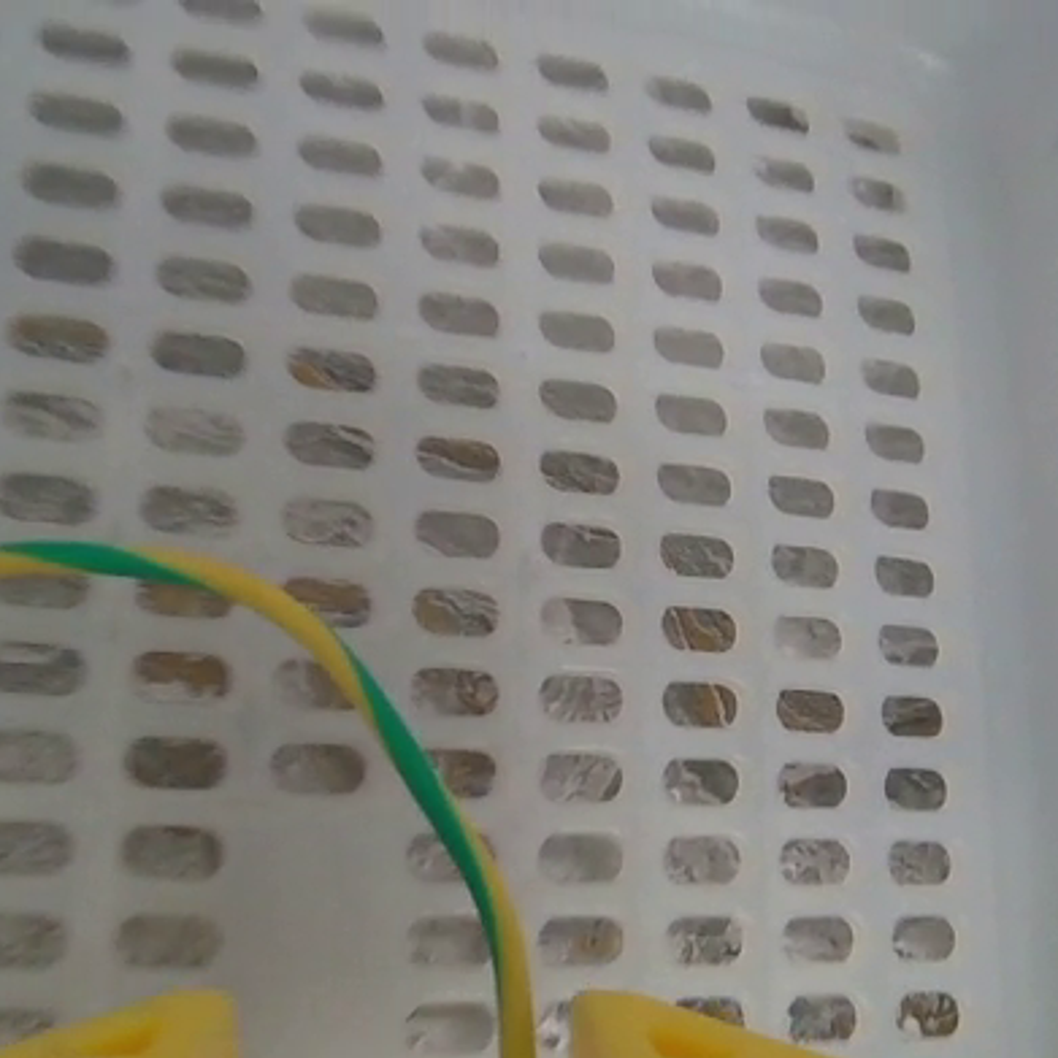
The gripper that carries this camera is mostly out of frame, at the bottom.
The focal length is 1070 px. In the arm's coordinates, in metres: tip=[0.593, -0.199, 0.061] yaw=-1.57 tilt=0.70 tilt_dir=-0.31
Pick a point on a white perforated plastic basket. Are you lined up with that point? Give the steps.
White perforated plastic basket: at (726, 391)
Going straight down, the gripper lands at: (347, 1019)
Gap right in the image ≈ 0.049 m
Gap up in the image ≈ 0.078 m
Image right, in the arm's axes = (cos(yaw), sin(yaw)) = (cos(-1.57), sin(-1.57)) = (0.001, -1.000)
Image up, in the arm's axes = (-sin(yaw), cos(yaw)) = (1.000, 0.001)
Move = gap right × image right + gap up × image up = 0.049 × (0.001, -1.000) + 0.078 × (1.000, 0.001) = (0.078, -0.049) m
Goal = tip + move = (0.593, -0.199) + (0.078, -0.049) = (0.671, -0.248) m
Distance to move = √(0.078² + (-0.049)²) = 0.092 m
Lined up (within 0.02 m)? 0.092 ≥ 0.02, so no
